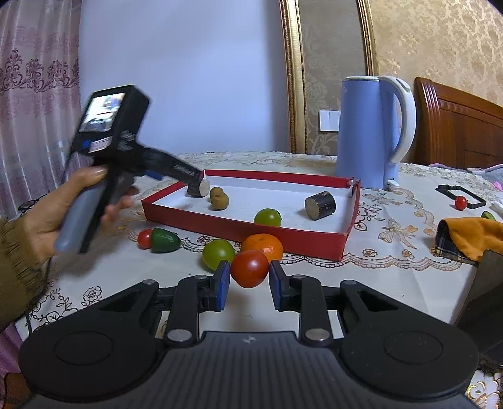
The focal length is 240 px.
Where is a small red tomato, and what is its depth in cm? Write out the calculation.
Pixel: (144, 238)
Edges: (143, 249), (145, 229)
Span in the image = √((145 - 143)² + (249 - 229)²) = 20 px
Real span ≈ 2.6 cm
Depth = focal length · real span / span in the image = 240 · 2.6 / 20 = 31.2 cm
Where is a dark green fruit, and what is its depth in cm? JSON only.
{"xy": [165, 240], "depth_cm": 27.1}
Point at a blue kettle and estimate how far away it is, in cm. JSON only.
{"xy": [367, 131], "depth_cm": 40.1}
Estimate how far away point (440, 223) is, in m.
0.226
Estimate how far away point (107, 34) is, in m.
0.906
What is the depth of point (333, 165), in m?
0.591
